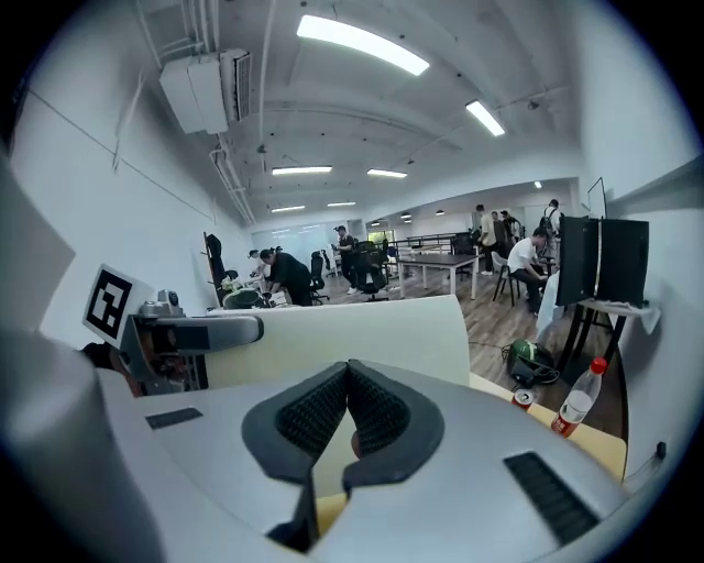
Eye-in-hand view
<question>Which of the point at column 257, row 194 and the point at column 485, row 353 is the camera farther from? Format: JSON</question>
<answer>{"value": "point at column 257, row 194"}</answer>
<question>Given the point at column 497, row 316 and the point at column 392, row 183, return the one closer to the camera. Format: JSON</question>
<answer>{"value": "point at column 497, row 316"}</answer>
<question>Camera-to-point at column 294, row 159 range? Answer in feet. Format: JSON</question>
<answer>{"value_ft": 11.7}</answer>
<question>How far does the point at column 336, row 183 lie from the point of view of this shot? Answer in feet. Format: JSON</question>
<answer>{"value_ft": 18.6}</answer>
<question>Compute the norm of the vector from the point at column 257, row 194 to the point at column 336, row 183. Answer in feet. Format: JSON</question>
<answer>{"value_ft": 9.5}</answer>
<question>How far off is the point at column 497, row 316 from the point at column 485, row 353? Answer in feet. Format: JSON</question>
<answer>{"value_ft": 3.0}</answer>
